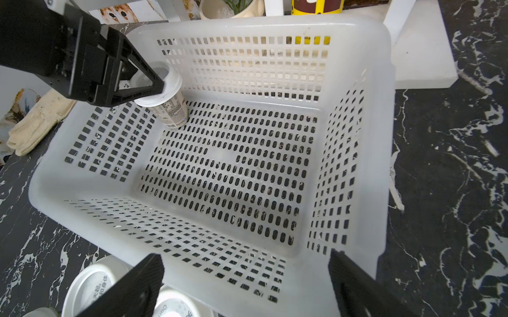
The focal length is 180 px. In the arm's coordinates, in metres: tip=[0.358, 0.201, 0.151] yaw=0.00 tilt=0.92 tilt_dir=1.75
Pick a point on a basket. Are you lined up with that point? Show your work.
Basket: pixel (240, 194)
Going straight down, the gripper lands at: (270, 256)
Gap right in the image ≈ -0.041 m
Gap up in the image ≈ 0.072 m
Image right, in the arm's axes = (cos(yaw), sin(yaw)) = (cos(0.00), sin(0.00)) = (1.000, 0.000)
Image up, in the arm's axes = (-sin(yaw), cos(yaw)) = (0.000, 1.000)
Move = gap right × image right + gap up × image up = -0.041 × (1.000, 0.000) + 0.072 × (0.000, 1.000) = (-0.041, 0.072) m
Target = tip + move = (0.358, 0.201) + (-0.041, 0.072) = (0.317, 0.273) m
Distance to move = √((-0.041)² + 0.072²) = 0.083 m
Lined up (within 0.02 m)? 0.083 ≥ 0.02, so no
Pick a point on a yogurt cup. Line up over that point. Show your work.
Yogurt cup: pixel (166, 105)
Going straight down, the gripper lands at: (270, 256)
Gap right in the image ≈ -0.143 m
Gap up in the image ≈ 0.190 m
Image right, in the arm's axes = (cos(yaw), sin(yaw)) = (cos(0.00), sin(0.00)) = (1.000, 0.000)
Image up, in the arm's axes = (-sin(yaw), cos(yaw)) = (0.000, 1.000)
Move = gap right × image right + gap up × image up = -0.143 × (1.000, 0.000) + 0.190 × (0.000, 1.000) = (-0.143, 0.190) m
Target = tip + move = (0.358, 0.201) + (-0.143, 0.190) = (0.215, 0.391) m
Distance to move = √((-0.143)² + 0.190²) = 0.238 m
Lined up before the move (within 0.02 m)? 0.238 ≥ 0.02, so no
